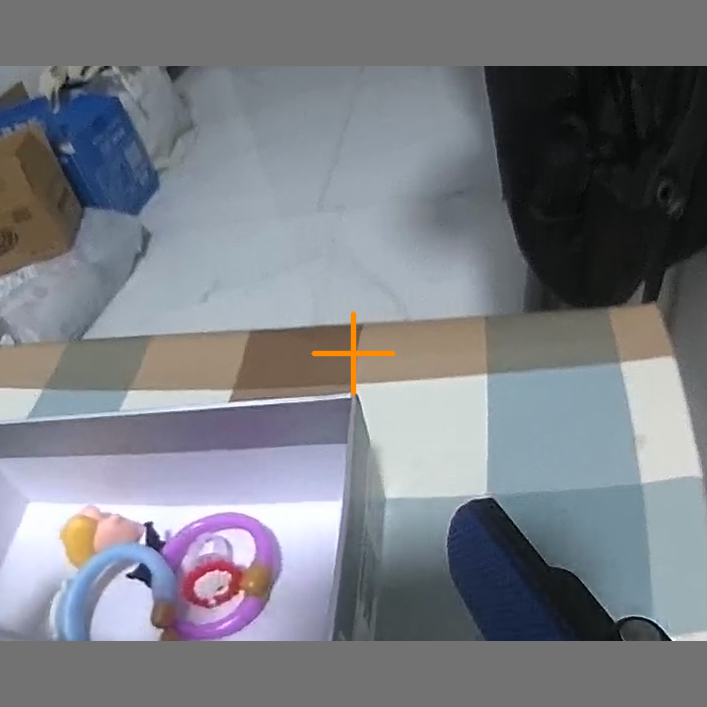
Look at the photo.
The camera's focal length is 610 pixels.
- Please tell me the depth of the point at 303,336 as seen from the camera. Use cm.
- around 32.2 cm
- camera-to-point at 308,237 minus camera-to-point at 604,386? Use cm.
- around 90.3 cm
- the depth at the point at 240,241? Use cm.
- around 119.5 cm
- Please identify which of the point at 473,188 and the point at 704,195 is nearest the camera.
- the point at 704,195
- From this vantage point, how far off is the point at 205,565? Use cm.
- around 21.0 cm
